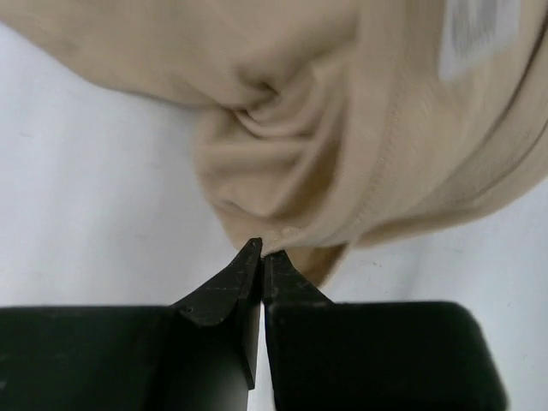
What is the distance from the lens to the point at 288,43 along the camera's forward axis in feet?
0.393

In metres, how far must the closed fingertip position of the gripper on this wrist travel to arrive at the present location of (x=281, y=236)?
0.017

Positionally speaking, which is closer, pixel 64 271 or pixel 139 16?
pixel 139 16

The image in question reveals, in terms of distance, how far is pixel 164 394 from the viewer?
0.038 meters

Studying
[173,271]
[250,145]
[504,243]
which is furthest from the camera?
[173,271]

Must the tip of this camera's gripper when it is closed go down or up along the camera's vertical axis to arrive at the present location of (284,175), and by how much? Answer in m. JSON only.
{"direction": "up", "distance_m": 0.031}

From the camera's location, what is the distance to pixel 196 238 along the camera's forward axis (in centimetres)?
19.5

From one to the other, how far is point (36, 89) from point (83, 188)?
0.064 meters

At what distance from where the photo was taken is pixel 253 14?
12.6 cm

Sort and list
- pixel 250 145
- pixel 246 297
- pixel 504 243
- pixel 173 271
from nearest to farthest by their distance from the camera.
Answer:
pixel 246 297 → pixel 250 145 → pixel 504 243 → pixel 173 271

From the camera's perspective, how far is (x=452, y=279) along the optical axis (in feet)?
0.583

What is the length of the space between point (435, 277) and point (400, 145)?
103 mm

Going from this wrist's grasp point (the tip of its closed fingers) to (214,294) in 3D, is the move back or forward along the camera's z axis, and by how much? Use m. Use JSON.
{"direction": "back", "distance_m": 0.064}

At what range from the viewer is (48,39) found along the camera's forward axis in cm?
18.7

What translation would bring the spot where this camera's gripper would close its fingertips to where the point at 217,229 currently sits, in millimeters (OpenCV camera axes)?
(-28, -6, 43)

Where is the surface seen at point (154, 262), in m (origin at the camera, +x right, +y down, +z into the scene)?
(-0.074, 0.031, 0.202)

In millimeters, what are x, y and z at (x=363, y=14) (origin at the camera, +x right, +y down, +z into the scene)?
(27, -61, 103)

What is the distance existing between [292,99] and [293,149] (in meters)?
0.019

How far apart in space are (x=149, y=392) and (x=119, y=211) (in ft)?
0.611

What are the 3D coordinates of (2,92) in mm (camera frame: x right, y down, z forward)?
(-164, -71, 199)

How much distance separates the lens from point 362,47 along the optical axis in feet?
0.344

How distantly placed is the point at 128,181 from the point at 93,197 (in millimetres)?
25

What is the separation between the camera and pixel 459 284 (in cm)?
17.8

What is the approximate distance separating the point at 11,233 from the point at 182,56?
166 mm

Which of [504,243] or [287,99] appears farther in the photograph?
[504,243]

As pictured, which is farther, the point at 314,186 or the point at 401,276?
the point at 401,276

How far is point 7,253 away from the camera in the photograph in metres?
0.217
